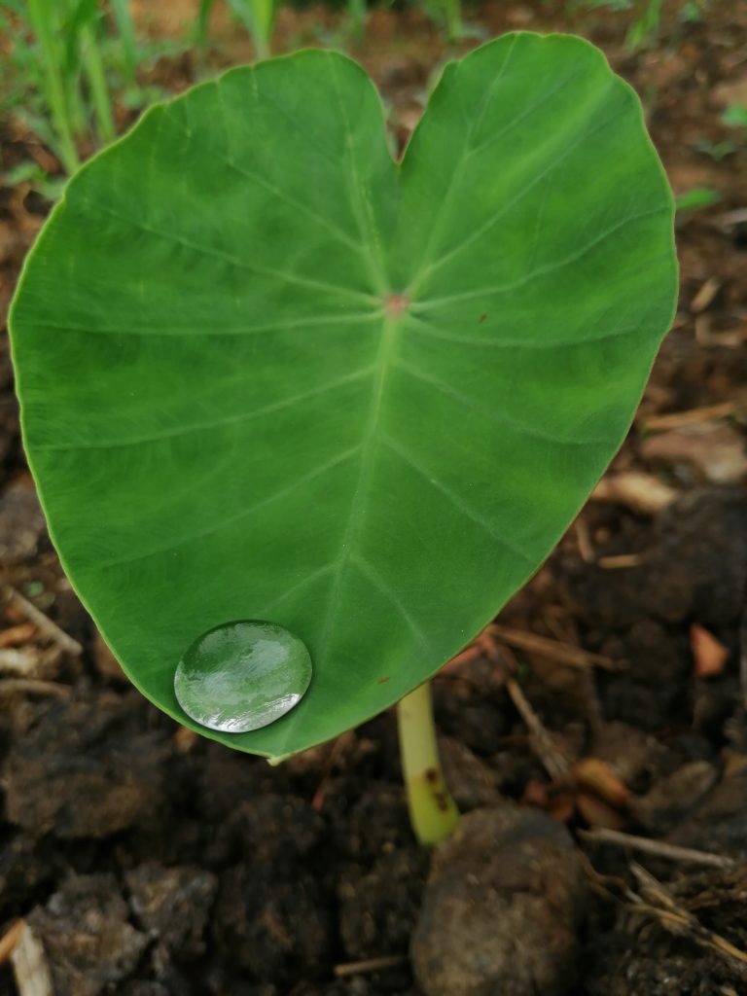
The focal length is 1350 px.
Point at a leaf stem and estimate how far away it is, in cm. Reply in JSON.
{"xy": [423, 769], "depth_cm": 21.4}
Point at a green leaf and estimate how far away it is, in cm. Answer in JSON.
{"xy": [339, 362], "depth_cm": 19.9}
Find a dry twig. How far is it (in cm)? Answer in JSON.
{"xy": [655, 847], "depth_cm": 22.0}
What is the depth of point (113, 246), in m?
0.19
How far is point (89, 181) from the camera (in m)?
0.19
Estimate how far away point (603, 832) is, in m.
0.23
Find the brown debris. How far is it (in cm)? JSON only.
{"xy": [635, 491], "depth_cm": 29.3}
